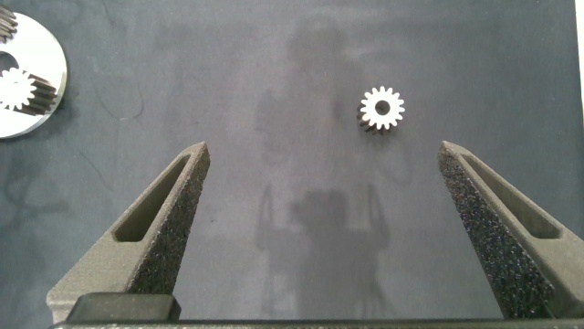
Can you tell how far the small silver fine-toothed smaller gear near (381,109) is from the camera, in inches?
Answer: 11.5 inches.
What distance separates the spot at (415,313) from the camera, in inches?
Answer: 11.5 inches.
Guess how far the dark mat near (274,109) is from the lens. Measure in inches.
Answer: 12.2 inches.
Work out how far the spot at (455,123) is from the camera's viewpoint. Measure in inches.
Answer: 11.9 inches.
Along the viewing direction, how far away is the spot at (407,80), in inches?
Answer: 12.1 inches.
Tell me the distance between the camera and the spot at (305,115). Measure in inches.
Answer: 12.2 inches.
